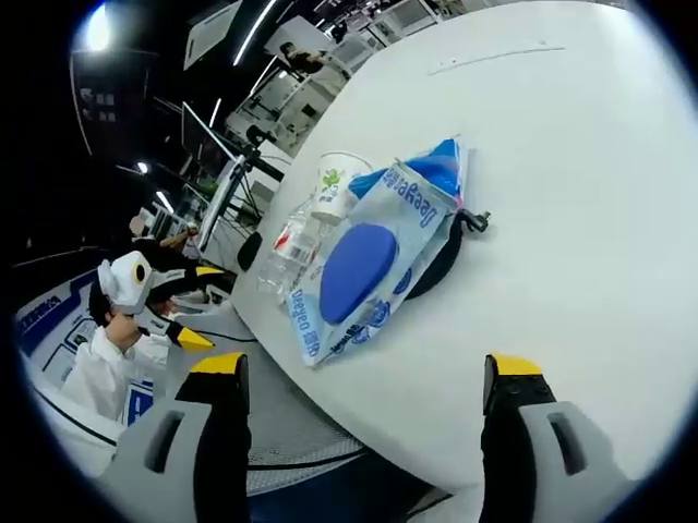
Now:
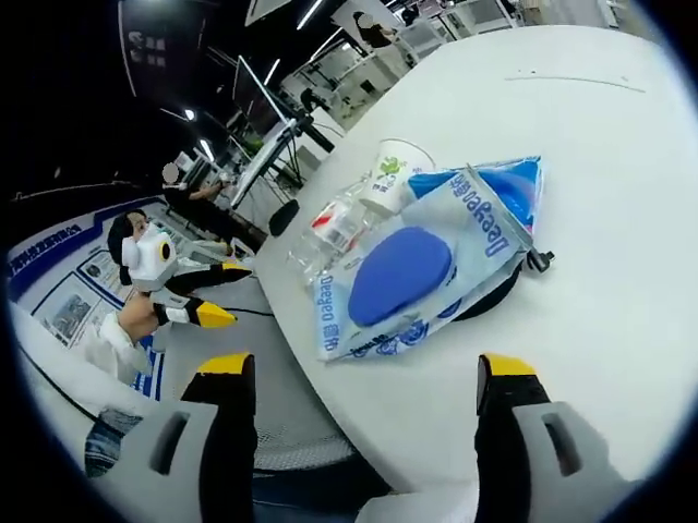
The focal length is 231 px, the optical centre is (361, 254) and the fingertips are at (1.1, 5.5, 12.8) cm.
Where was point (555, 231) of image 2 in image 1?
[489, 194]
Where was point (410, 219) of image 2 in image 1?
[356, 218]
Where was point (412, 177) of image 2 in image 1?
[351, 182]
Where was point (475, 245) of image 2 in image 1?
[411, 222]
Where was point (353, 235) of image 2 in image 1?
[313, 249]
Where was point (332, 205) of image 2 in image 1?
[288, 225]
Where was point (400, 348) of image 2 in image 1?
[372, 332]
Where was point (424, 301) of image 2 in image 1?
[381, 283]
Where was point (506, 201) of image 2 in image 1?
[434, 179]
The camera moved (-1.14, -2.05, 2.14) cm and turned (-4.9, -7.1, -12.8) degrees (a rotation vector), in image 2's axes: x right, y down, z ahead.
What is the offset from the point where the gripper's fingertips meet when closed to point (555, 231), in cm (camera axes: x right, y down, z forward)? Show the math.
Match in image 1: (489, 194)
Lens distortion: large, but it has little effect on this depth
Corrected for the turn = (489, 194) rotated by (4.9, 7.1, 12.8) degrees = (547, 203)
Parallax in y = 203 - 231 = -28 px
Pixels from centre = 203 - 254 = -51 px
Depth = (focal length · move down - pixels from centre · move ahead) / parallax = (231 · (-2.05) - (-51) · 2.14) / (-28) = (-473.55 - (-109.14)) / (-28) = -364.41 / (-28) = 13.0 cm
Right of the camera ≈ 15.0 cm
Down from the camera ≈ -1.8 cm
From the fingertips = (right, down, depth) - fingertips = (15.0, -1.8, 13.0) - (1.1, 5.5, 12.8) = (13.9, -7.3, 0.2) cm
Would the fingertips close on that exact spot? no
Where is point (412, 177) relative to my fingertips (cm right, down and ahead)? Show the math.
Match in image 1: (351, 182)
Lens distortion: too large to triangulate
Depth ≈ 21.5 cm
Right of the camera ≈ 5.1 cm
Down from the camera ≈ -7.6 cm
From the fingertips = (right, down, depth) - fingertips = (5.1, -7.6, 21.5) - (1.1, 5.5, 12.8) = (4.0, -13.1, 8.7) cm
Would the fingertips close on that exact spot? no
